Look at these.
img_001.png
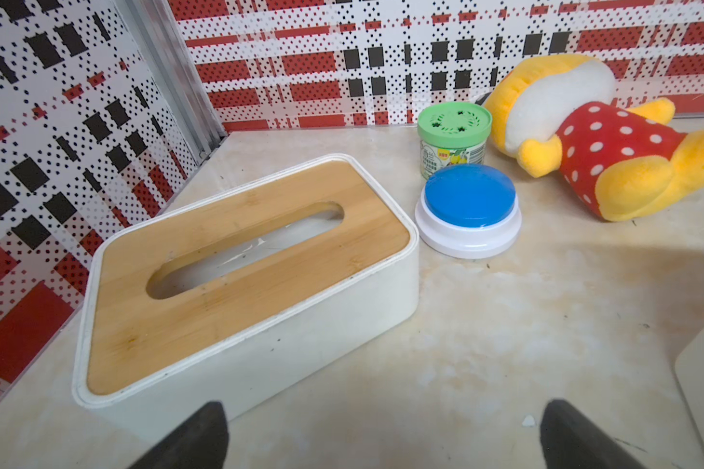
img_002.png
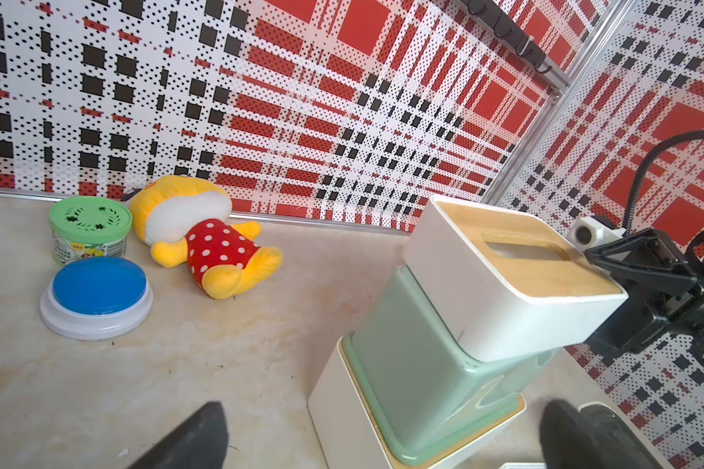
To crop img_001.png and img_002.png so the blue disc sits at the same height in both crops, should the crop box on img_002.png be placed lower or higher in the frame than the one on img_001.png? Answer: lower
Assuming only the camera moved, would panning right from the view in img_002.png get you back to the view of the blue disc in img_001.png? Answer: no
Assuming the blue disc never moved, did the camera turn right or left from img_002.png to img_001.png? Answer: left
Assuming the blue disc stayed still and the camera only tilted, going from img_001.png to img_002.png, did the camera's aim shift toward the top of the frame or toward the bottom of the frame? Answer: toward the top of the frame
